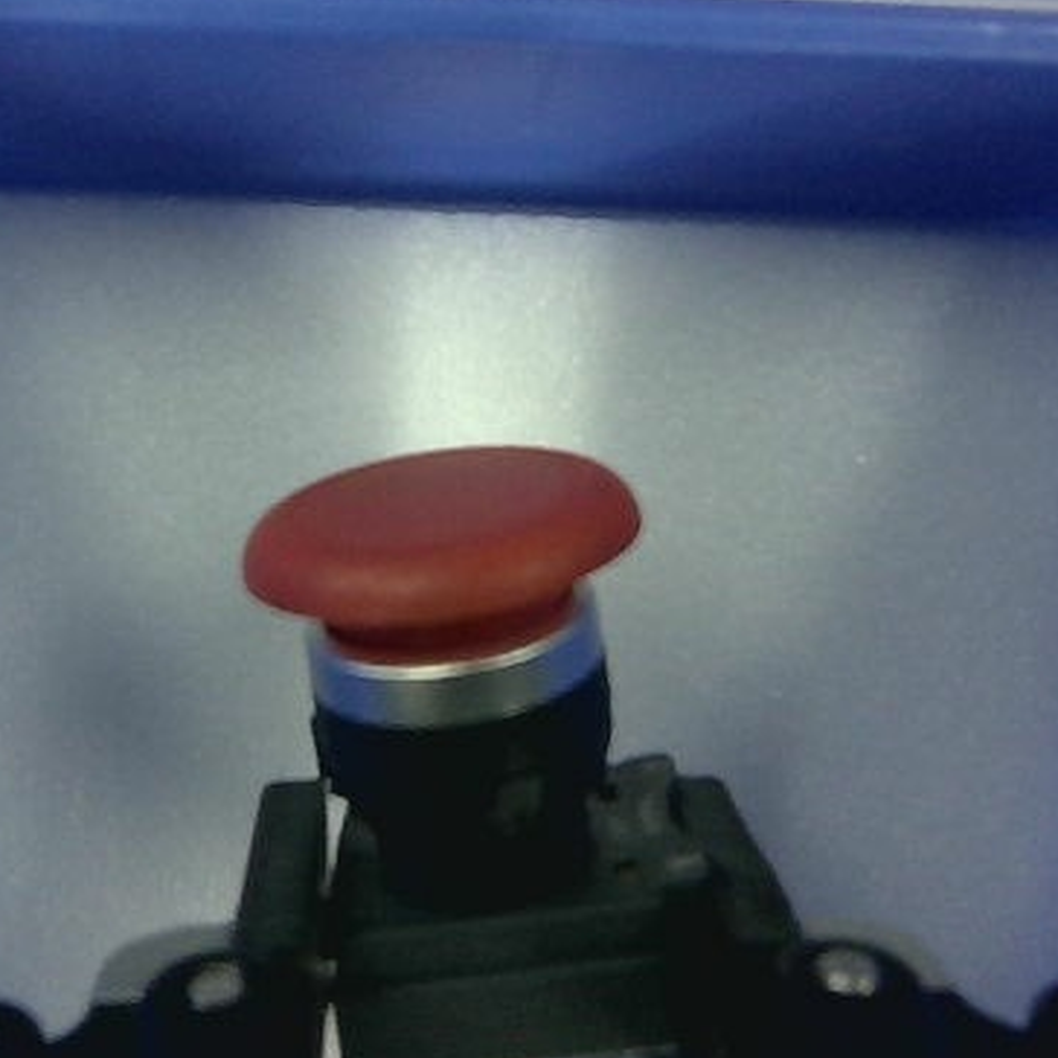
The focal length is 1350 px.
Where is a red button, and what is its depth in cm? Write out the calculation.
Location: (428, 556)
Edge pixels: (244, 565), (627, 544)
Size in the image = √((627 − 244)² + (565 − 544)²) = 384 px
Physical size ≈ 4.2 cm
Depth = focal length × physical size ÷ size in the image = 1350 × 4.2 ÷ 384 = 14.8 cm
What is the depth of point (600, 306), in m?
0.180
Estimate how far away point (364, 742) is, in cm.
13.9
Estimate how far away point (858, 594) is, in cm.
18.8
